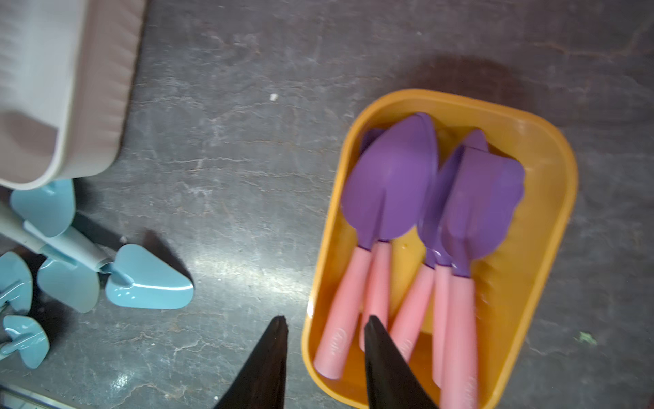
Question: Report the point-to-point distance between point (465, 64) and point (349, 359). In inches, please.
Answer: 11.3

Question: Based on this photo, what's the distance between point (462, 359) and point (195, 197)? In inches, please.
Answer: 11.5

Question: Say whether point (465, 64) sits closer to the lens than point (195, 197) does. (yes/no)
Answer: Yes.

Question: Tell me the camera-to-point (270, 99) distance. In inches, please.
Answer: 9.4

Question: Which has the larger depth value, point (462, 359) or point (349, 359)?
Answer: point (349, 359)

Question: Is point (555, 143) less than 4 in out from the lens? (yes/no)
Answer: No.

